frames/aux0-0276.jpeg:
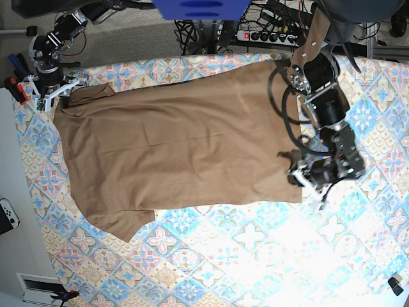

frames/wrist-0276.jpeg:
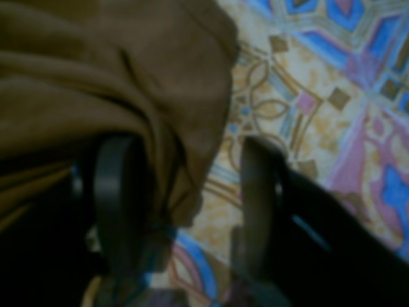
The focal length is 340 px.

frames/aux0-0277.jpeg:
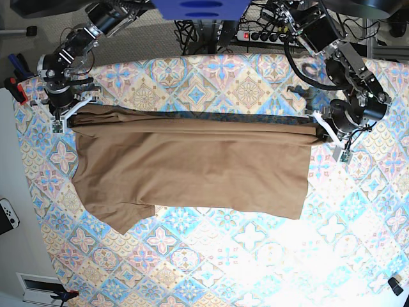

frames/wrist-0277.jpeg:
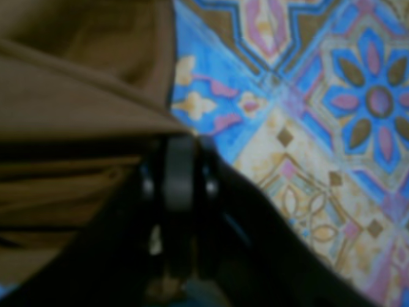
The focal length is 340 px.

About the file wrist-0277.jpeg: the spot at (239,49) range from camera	6.4 inches
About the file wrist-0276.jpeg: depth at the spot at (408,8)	5.9 inches
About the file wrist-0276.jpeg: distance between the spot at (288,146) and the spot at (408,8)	3.3 inches
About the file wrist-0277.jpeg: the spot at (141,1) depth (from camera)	5.4 inches
